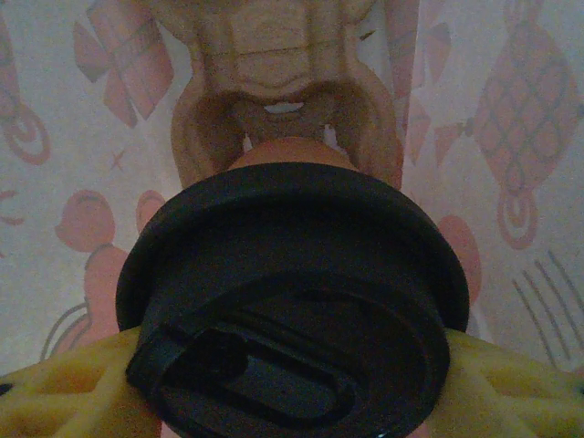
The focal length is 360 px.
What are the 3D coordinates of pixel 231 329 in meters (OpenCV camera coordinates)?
(-0.011, 0.020, 0.066)

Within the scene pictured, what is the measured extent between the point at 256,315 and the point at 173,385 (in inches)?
1.01

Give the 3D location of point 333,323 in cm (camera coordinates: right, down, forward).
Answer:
(0.8, 2.0, 6.7)

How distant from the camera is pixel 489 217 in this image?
0.105 meters

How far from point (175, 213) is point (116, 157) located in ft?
0.273

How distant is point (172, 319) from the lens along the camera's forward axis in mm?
64

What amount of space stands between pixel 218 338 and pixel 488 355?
0.186 feet

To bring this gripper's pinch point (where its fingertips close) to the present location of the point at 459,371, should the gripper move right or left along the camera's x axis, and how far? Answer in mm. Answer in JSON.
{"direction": "right", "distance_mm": 34}

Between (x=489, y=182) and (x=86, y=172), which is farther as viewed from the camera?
(x=86, y=172)

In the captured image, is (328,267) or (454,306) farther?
(454,306)

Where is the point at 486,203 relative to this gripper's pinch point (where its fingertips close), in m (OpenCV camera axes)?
(0.057, -0.038, 0.012)

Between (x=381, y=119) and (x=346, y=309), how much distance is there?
0.115m

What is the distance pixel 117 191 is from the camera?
13.9 centimetres

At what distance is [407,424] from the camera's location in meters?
0.083

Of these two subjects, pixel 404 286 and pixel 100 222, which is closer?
pixel 404 286

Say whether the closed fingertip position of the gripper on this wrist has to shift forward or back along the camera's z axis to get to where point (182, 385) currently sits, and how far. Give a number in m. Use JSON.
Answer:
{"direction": "back", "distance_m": 0.021}

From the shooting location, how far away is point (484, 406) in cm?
6.5

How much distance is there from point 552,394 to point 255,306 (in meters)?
0.057

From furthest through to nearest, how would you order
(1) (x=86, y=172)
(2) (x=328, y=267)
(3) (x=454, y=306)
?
1. (1) (x=86, y=172)
2. (3) (x=454, y=306)
3. (2) (x=328, y=267)

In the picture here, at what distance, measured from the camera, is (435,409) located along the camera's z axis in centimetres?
8.5

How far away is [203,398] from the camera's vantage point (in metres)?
0.075

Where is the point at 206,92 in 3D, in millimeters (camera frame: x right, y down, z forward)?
(-38, -58, 164)

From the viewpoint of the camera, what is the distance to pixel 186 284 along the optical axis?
0.223 feet

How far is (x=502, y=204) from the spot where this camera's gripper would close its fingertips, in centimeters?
6.9

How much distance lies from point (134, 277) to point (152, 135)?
0.107 m

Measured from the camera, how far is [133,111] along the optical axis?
0.156m

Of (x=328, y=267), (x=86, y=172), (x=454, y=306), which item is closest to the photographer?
(x=328, y=267)
